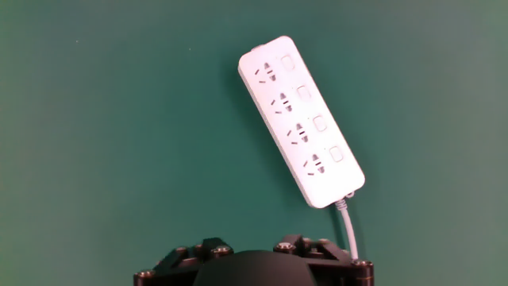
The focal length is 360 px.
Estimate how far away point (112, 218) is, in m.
0.433
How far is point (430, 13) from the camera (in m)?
0.485
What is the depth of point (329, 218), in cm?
45.4
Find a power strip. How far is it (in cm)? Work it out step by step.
Pixel: (321, 163)
Endpoints: (259, 45), (341, 199)
Apparent size = √((341 − 259)² + (199 − 45)²) = 174 px
Real size ≈ 21.0 cm
Distance from the camera = focal length × real size / apparent size = 360 × 21.0 / 174 = 43.4 cm
